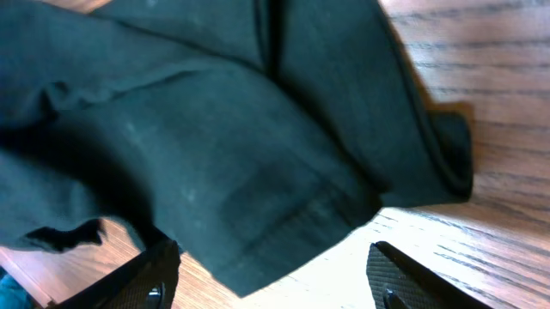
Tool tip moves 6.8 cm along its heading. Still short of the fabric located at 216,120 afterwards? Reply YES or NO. NO
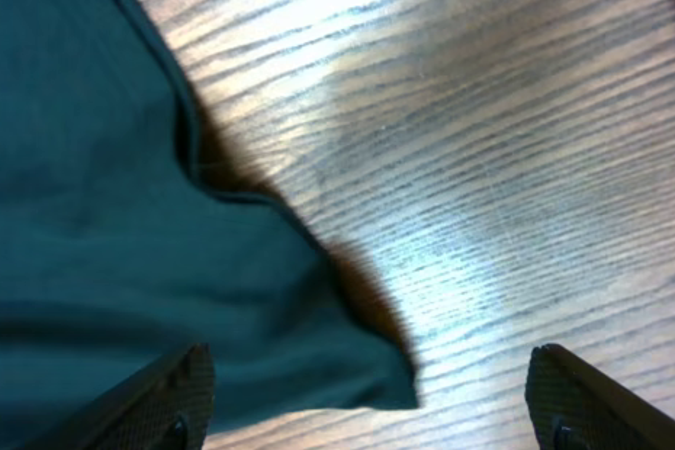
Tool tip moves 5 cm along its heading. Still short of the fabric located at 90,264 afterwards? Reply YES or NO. YES
